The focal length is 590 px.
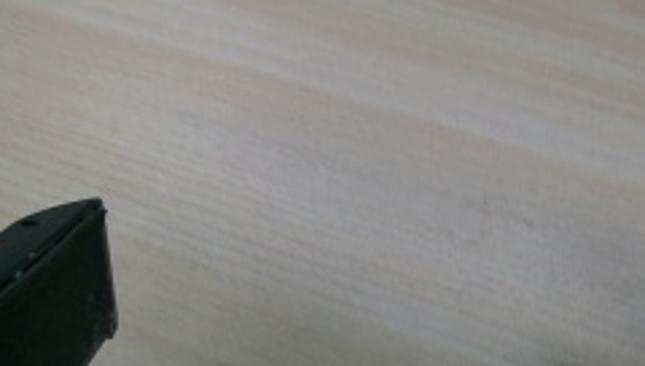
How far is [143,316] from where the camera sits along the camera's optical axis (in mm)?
123

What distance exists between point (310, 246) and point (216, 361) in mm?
31

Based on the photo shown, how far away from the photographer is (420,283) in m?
0.12

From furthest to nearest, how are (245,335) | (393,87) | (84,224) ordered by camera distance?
(393,87)
(245,335)
(84,224)

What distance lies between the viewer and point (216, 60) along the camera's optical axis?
0.513 ft

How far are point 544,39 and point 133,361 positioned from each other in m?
0.13

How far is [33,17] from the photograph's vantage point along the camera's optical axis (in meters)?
0.17

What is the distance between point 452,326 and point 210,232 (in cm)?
5.6

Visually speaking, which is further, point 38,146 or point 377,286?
point 38,146

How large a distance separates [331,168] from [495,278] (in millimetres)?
44

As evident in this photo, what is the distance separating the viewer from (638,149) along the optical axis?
13.3 centimetres

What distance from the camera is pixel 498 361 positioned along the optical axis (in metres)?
0.11

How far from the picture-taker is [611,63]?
0.15m

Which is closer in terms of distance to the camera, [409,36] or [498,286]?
[498,286]

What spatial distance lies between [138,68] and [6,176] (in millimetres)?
42

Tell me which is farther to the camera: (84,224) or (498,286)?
(498,286)

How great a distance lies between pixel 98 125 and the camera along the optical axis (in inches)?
5.88

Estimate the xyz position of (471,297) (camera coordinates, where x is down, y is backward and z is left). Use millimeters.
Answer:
(23, -119, -31)

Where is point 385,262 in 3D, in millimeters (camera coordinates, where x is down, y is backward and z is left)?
(17, -124, -14)

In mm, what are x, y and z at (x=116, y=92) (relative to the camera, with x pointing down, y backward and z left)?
(-23, -154, 53)

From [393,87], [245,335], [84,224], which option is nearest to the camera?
[84,224]

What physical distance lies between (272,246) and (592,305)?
67 mm

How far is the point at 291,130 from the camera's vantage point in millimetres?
143
